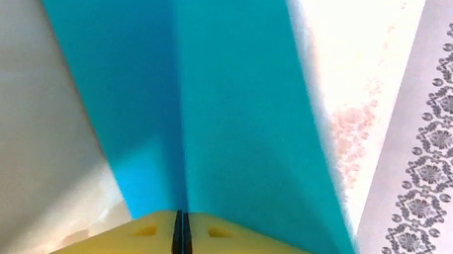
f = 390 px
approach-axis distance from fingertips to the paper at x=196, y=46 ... 1.2 cm
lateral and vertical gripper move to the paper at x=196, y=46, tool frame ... right 0.3 cm, then up 4.2 cm
